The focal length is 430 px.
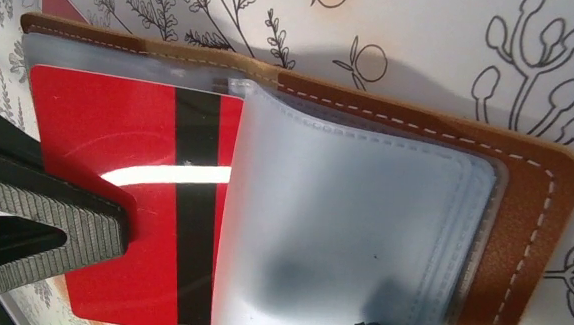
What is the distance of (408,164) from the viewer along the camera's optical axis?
7.7 cm

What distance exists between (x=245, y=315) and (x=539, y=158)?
7.3 cm

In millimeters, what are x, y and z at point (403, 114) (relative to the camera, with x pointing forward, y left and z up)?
(79, -21, 9)

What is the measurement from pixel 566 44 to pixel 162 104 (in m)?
0.081

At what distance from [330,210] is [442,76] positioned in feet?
0.104

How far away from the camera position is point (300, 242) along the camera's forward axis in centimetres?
9.0

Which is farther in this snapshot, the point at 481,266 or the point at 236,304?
the point at 236,304

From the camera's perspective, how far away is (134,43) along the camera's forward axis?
0.111m

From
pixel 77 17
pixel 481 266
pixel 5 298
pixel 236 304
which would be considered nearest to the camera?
pixel 481 266

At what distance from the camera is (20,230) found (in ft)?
0.405

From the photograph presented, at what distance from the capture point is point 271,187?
3.58 inches

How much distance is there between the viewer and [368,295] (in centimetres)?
8.8

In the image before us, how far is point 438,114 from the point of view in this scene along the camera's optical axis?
76 mm

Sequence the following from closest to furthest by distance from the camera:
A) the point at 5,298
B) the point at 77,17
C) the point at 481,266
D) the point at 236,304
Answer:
the point at 481,266, the point at 236,304, the point at 77,17, the point at 5,298

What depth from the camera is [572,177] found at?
0.065 meters

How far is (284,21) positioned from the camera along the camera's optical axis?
3.71 inches

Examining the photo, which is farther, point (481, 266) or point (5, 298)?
point (5, 298)

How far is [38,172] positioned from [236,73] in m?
0.058

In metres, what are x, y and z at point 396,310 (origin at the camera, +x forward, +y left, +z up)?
(0.086, -0.022, -0.030)

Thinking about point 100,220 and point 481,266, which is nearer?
point 481,266

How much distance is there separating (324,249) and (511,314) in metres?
0.036

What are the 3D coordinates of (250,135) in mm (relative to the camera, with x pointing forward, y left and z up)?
(96, 8, 6)
